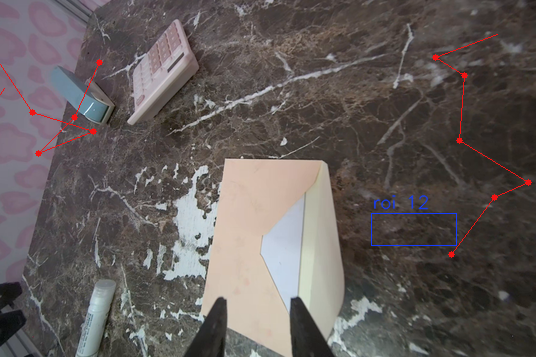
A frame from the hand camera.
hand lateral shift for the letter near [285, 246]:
3 cm to the right
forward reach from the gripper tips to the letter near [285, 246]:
8 cm
